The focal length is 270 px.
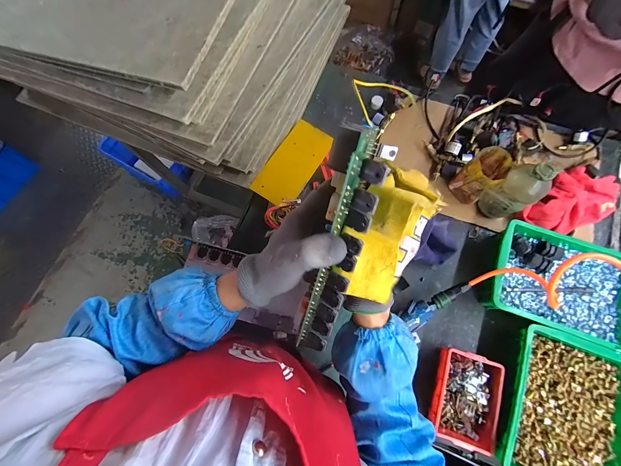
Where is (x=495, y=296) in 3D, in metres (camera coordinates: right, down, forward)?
(0.337, 0.116, 0.501)

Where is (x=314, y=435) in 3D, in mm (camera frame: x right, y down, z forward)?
(4, 167, 226)

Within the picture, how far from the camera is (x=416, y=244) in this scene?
289mm

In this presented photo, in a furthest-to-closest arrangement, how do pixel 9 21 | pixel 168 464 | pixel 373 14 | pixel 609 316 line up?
1. pixel 373 14
2. pixel 609 316
3. pixel 9 21
4. pixel 168 464

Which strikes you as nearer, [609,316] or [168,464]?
[168,464]

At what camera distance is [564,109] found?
66.4cm

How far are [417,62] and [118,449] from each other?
6.979 ft

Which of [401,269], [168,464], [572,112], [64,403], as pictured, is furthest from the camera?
[572,112]

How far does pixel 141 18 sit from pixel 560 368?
86.2 centimetres

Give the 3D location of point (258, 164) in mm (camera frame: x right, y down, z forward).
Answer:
(-117, -152, 612)

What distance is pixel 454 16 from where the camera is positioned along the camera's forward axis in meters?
1.25

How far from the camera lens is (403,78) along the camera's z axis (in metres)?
1.85

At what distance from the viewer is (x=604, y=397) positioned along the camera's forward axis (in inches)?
17.62

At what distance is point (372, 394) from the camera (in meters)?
0.29

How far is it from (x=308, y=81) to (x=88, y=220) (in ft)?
4.75

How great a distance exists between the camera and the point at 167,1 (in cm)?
40.8

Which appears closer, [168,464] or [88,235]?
[168,464]

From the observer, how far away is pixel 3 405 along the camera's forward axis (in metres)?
0.17

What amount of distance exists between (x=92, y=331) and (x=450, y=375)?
54.3 centimetres

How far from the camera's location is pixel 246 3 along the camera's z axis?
44.6 centimetres

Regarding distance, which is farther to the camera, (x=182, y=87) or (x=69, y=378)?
(x=182, y=87)

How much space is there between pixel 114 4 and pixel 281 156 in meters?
0.35

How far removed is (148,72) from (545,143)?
813 mm
